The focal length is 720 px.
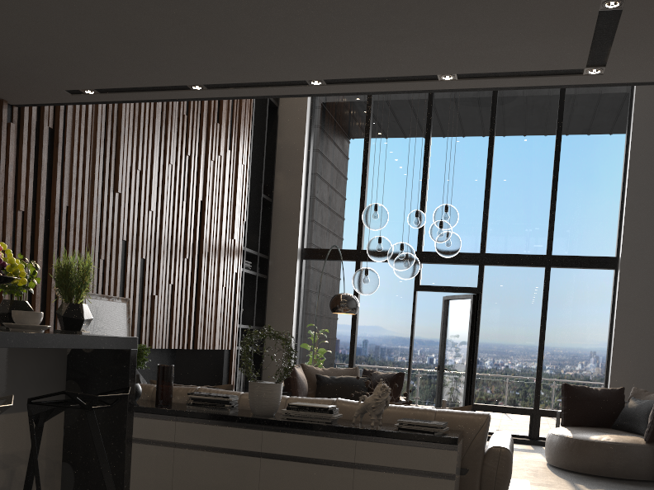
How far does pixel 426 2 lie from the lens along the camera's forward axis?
332cm

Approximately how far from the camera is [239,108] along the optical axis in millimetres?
9020

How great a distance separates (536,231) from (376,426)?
6409 millimetres

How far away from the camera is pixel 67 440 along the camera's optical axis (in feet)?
9.46

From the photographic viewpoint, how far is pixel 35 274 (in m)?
2.97

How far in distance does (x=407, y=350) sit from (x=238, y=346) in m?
2.42

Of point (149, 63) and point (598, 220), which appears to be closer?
point (149, 63)

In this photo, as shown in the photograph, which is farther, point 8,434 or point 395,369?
point 395,369

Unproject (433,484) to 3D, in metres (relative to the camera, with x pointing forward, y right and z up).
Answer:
(3.90, 0.60, -1.33)

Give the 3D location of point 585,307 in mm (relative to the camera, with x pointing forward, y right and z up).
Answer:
(9670, 3415, -831)

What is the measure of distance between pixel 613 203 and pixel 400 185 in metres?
2.81

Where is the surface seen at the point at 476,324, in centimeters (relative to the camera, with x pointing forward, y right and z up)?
(999, 205, -110)

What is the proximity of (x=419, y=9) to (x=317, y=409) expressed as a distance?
2195 millimetres

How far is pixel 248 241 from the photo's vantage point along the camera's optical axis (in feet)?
33.5

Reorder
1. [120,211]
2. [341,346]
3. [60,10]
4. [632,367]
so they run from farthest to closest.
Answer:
[341,346] → [632,367] → [120,211] → [60,10]

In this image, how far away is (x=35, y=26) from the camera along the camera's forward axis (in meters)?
3.79

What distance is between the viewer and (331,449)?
160 inches

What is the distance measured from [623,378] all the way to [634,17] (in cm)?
684

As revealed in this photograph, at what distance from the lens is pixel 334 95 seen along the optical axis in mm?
4526

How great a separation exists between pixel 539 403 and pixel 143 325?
552 centimetres

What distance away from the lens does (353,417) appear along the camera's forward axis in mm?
4480

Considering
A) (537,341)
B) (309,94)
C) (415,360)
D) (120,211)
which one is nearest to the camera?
(309,94)

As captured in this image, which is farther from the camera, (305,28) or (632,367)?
(632,367)
